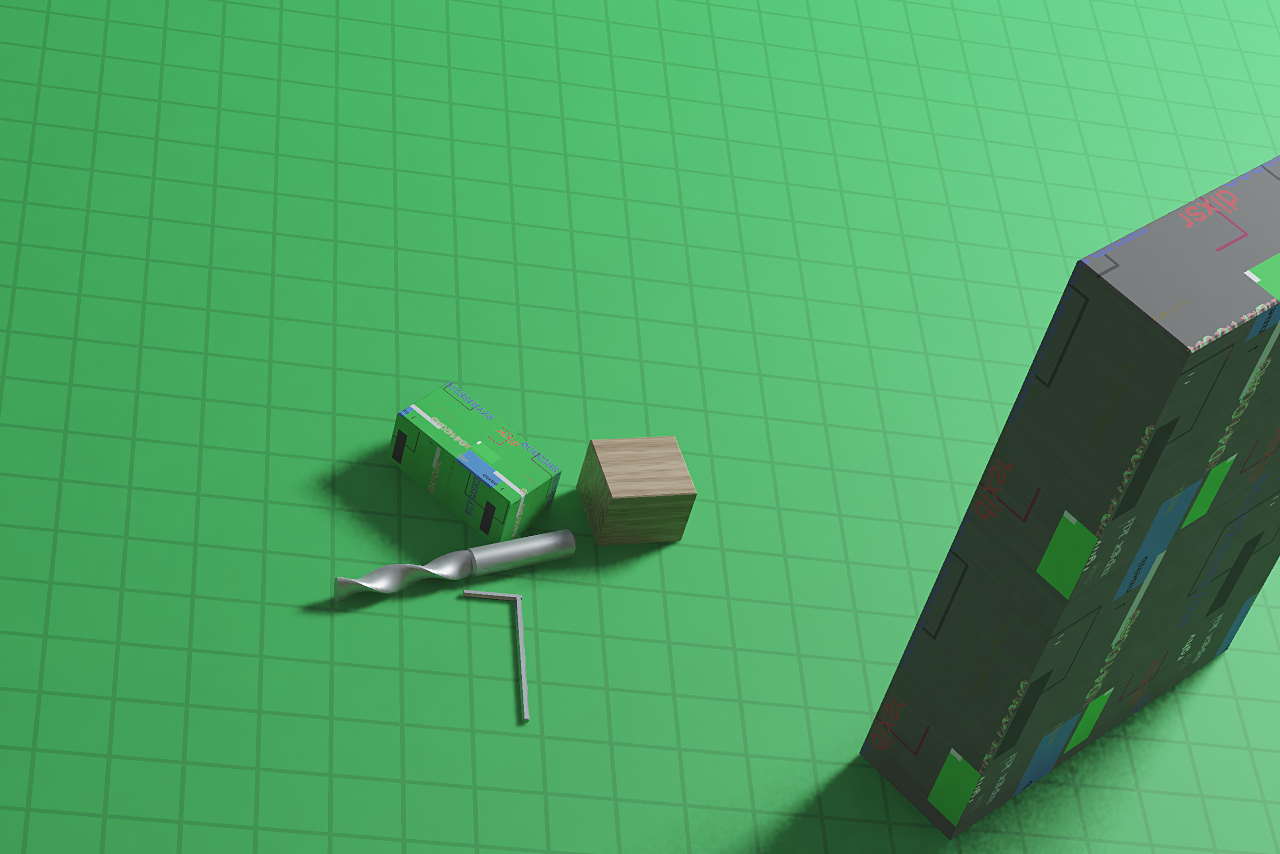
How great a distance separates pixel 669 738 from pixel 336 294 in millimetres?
283

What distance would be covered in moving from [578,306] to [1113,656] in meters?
0.330

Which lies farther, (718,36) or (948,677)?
(718,36)

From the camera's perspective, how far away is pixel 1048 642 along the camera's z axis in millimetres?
1103

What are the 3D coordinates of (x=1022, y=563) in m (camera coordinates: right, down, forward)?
(0.145, 0.052, 1.097)

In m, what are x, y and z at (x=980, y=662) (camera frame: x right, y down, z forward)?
(0.134, 0.092, 1.135)

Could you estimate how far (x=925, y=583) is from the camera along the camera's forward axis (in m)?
1.292

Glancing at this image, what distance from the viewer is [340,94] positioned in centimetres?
144.2

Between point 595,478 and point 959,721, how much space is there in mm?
203

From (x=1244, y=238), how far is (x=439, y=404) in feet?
1.236

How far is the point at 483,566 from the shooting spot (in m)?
1.227

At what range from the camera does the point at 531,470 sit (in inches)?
49.00

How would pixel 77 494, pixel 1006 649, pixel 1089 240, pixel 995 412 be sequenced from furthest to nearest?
pixel 1089 240 → pixel 995 412 → pixel 77 494 → pixel 1006 649

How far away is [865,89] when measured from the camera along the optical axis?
1545mm

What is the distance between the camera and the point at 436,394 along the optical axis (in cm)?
126.4

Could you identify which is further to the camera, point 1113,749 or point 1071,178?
point 1071,178

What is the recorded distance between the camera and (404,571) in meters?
1.213
